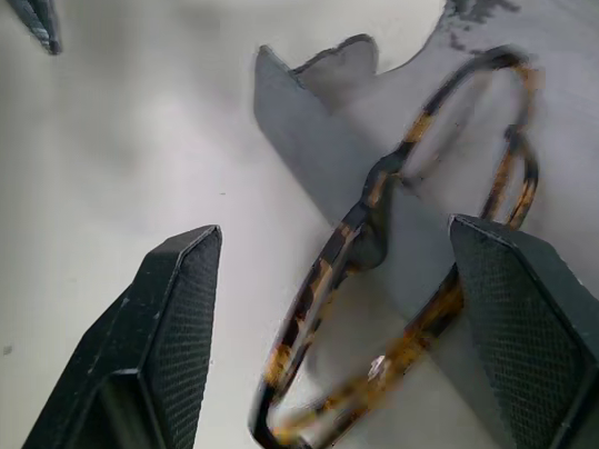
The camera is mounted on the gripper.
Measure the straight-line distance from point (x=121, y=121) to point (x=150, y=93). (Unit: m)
0.018 metres
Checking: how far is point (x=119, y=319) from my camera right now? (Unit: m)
0.065 metres
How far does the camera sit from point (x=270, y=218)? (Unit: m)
0.155 metres
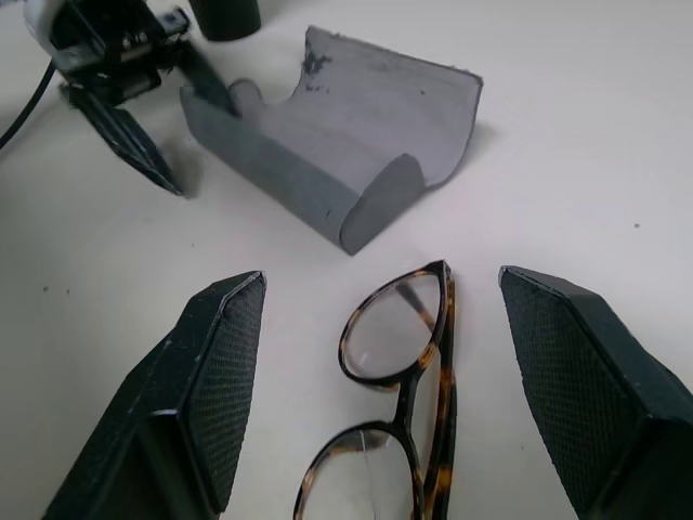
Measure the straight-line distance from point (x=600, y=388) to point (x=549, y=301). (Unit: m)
0.019 metres
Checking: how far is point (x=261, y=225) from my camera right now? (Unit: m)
0.228 metres
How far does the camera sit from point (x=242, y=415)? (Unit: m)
0.081 metres
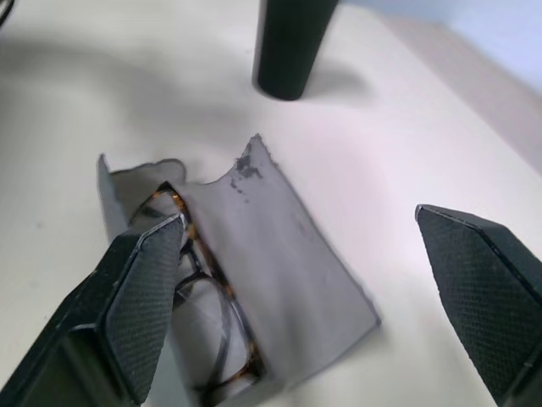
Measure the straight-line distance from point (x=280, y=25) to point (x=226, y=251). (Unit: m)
0.213 metres
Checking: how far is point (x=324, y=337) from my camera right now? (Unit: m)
0.184 metres
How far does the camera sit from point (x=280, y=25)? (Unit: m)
0.300 metres
